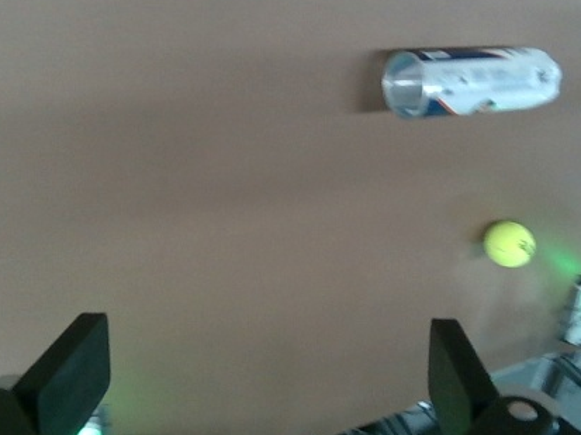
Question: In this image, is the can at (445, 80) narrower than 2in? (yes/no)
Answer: No.

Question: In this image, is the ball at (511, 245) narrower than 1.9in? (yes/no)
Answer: No.

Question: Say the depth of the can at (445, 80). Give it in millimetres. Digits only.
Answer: 579

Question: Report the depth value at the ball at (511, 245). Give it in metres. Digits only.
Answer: 0.799

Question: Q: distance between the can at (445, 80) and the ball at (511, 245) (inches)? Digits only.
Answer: 13.6

